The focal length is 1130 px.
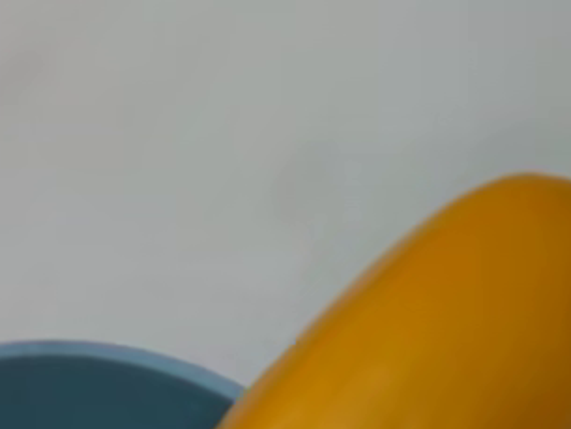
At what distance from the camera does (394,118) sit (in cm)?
39.2

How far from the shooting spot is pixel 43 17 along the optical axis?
0.49 metres

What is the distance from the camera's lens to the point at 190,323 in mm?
354

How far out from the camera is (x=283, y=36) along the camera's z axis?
17.23 inches

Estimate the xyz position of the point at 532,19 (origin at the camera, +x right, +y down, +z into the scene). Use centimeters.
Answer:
(8.6, -6.8, 40.7)

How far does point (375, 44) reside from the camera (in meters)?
0.42

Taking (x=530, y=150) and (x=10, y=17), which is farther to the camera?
(x=10, y=17)

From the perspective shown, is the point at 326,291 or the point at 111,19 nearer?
the point at 326,291

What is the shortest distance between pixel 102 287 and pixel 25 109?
0.360 ft

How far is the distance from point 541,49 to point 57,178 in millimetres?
178

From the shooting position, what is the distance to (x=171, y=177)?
40.1 cm

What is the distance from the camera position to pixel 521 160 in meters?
0.36

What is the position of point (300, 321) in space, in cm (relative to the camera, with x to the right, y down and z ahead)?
(0.4, 3.2, 34.4)

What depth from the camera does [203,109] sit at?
0.42 m

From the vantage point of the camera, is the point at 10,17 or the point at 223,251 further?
the point at 10,17

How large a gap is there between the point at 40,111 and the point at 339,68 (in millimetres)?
122

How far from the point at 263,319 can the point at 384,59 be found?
118mm

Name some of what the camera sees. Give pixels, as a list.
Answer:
- banana (418,381)
